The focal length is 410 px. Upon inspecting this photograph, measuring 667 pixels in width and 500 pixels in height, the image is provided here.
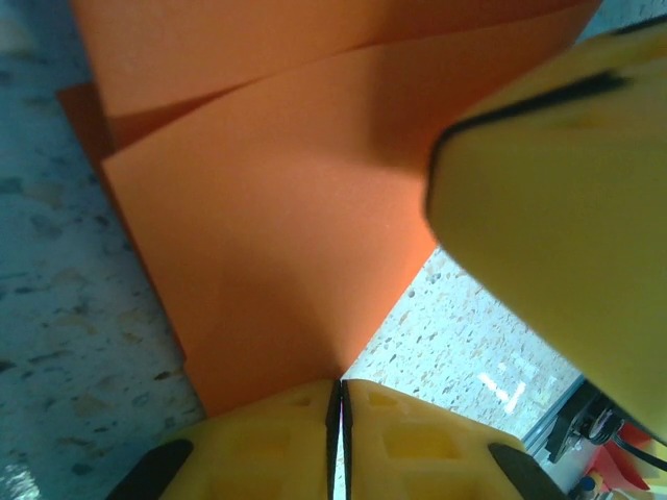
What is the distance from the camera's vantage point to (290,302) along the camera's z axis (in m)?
0.070

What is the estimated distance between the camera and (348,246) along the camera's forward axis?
0.073m

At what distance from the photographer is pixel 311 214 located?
0.064 meters

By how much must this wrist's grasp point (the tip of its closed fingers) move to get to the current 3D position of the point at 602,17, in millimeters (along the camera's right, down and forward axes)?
(67, -93, 9)

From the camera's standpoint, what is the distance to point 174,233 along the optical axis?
51 mm

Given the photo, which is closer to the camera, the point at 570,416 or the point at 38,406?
the point at 38,406

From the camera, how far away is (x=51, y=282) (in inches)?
1.85

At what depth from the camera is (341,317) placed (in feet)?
0.268

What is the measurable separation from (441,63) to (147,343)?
0.210 feet

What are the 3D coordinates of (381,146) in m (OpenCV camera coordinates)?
(0.008, -0.017, 0.067)

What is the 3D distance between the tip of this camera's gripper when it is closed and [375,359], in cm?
1.4

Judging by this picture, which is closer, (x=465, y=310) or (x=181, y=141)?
(x=181, y=141)

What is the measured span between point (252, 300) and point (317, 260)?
0.50 inches

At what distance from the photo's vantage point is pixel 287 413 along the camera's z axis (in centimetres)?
7.2

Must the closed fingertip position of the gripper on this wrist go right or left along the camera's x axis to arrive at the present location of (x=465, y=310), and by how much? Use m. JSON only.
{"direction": "right", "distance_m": 0.038}

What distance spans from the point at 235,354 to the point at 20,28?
0.165ft

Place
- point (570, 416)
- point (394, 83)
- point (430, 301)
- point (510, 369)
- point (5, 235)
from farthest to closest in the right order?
point (570, 416) → point (510, 369) → point (430, 301) → point (394, 83) → point (5, 235)

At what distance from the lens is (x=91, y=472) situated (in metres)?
0.061

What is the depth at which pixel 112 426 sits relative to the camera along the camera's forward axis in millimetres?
60

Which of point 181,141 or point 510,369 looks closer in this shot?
point 181,141

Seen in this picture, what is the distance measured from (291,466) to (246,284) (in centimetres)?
2.7

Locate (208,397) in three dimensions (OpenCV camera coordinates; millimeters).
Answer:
(-21, 25, 68)

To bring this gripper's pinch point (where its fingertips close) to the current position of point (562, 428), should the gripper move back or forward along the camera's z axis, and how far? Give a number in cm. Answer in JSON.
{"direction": "forward", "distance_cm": 21.4}

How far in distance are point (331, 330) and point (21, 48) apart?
2.50 inches

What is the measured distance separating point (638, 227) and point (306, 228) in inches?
1.67

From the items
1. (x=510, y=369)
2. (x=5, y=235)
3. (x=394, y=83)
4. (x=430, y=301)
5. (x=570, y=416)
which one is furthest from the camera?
(x=570, y=416)

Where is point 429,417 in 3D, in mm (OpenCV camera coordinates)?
(17, 29, 70)
